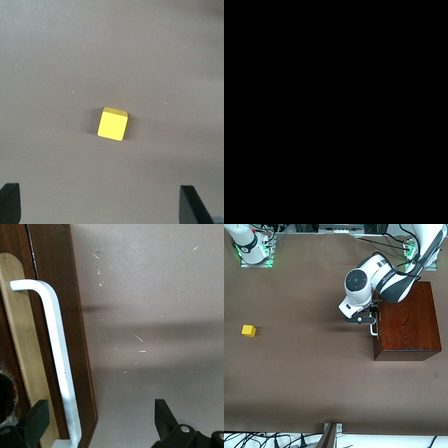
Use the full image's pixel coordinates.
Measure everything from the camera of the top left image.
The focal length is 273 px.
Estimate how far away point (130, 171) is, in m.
0.590
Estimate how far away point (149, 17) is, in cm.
54.0
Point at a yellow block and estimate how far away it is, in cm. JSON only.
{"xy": [112, 124], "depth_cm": 53.0}
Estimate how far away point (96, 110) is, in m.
0.571
